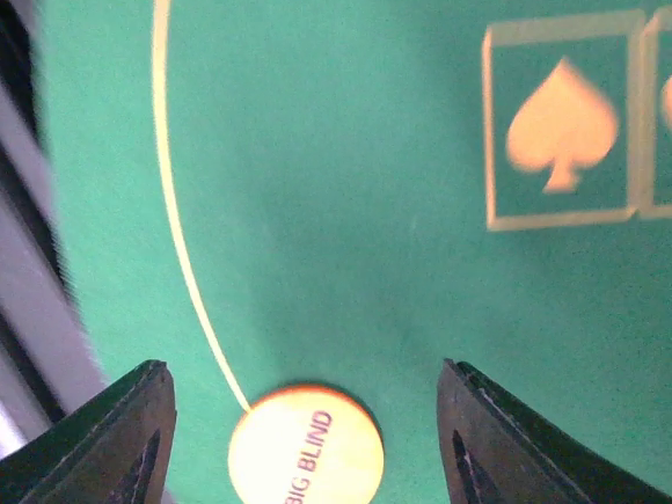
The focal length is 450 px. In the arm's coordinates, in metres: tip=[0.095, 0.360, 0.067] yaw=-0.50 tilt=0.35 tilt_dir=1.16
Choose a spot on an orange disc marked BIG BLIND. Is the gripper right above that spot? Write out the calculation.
Orange disc marked BIG BLIND: at (307, 446)
Going straight down, the gripper lands at: (310, 324)
Error right in the picture ≈ 0.000 m
Error up in the picture ≈ -0.039 m
Picture right, in the arm's axes = (cos(yaw), sin(yaw)) = (cos(-0.50), sin(-0.50)) = (0.878, -0.479)
Picture up, in the arm's axes = (-sin(yaw), cos(yaw)) = (0.479, 0.878)
Move = error right · picture right + error up · picture up = 0.000 · (0.878, -0.479) + (-0.039) · (0.479, 0.878) = (-0.019, -0.034) m
Target = tip + move = (0.095, 0.360) + (-0.019, -0.034) = (0.076, 0.326) m
Length of the move = √((-0.019)² + (-0.034)²) = 0.039 m
Lined up (within 0.02 m)? 0.039 ≥ 0.02, so no
